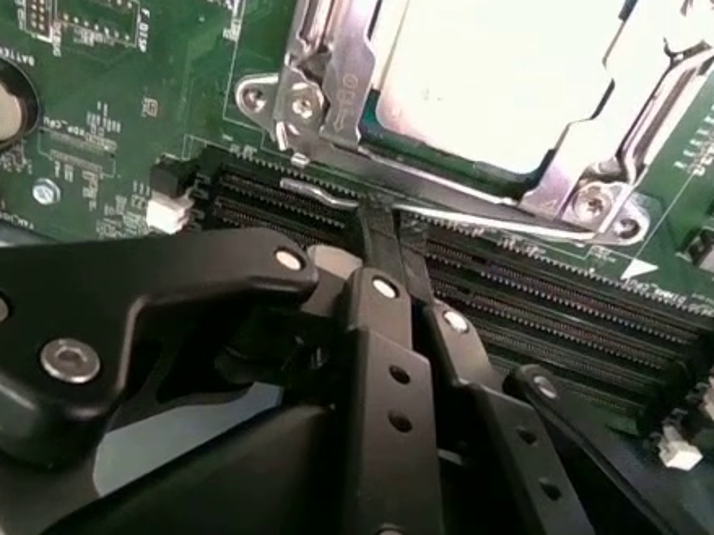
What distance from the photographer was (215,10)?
0.470ft

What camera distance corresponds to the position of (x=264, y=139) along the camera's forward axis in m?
0.159

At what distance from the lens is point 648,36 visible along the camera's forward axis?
0.419ft

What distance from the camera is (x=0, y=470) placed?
0.216 ft

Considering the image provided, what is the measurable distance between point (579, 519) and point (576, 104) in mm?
87

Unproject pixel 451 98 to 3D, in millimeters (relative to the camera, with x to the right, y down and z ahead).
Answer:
(20, -36, 138)

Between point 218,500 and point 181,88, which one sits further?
point 181,88

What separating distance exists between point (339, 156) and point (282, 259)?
0.050 meters

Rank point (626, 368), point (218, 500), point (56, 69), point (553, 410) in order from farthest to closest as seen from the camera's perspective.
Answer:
point (626, 368)
point (56, 69)
point (553, 410)
point (218, 500)

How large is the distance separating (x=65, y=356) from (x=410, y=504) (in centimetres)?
4.1

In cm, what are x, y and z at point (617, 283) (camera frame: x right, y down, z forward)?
(6.6, 0.4, 16.6)

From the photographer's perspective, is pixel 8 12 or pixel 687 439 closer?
pixel 8 12

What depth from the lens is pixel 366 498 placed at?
6.7cm

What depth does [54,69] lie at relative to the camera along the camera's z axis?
6.18 inches

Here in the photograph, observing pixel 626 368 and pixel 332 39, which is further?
pixel 626 368

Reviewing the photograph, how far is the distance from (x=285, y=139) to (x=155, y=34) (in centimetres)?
3.8

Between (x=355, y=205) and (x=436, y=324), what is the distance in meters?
0.049

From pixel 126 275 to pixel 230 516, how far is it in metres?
0.037

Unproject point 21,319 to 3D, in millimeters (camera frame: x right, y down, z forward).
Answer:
(-38, 6, 71)

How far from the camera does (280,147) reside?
0.152m

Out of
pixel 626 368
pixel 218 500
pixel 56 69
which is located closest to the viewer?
pixel 218 500

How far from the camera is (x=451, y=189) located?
15.6 centimetres

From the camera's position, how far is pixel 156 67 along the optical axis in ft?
0.501
